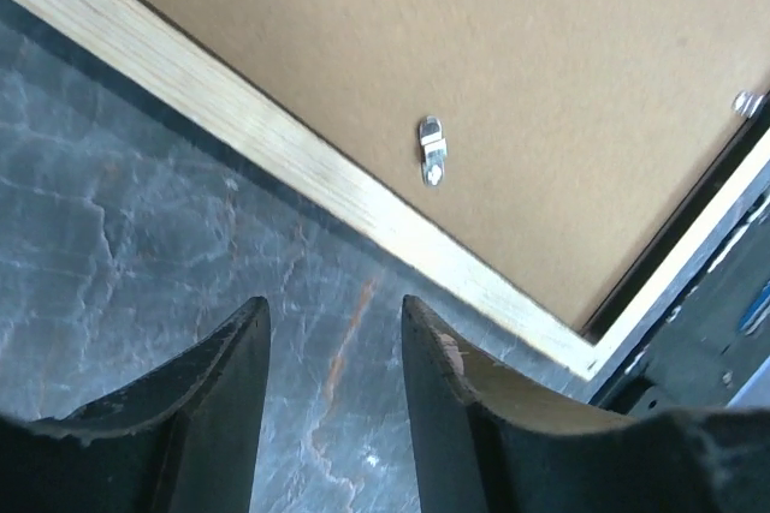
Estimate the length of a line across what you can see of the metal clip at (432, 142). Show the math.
True size ~ 2.3 cm
Opposite edges: (429, 115), (437, 183)
Size in pixels = sqrt((437 - 429)**2 + (183 - 115)**2) = 68 px
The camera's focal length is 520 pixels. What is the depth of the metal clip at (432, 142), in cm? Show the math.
Distance = focal length * true size / size in pixels = 520 * 2.3 / 68 = 17.6 cm
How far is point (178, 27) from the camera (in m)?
0.125
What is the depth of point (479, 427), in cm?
6.8
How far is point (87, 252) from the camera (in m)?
0.147
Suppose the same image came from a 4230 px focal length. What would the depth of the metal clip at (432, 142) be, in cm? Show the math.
Distance = focal length * true size / size in pixels = 4230 * 2.3 / 68 = 143.1 cm
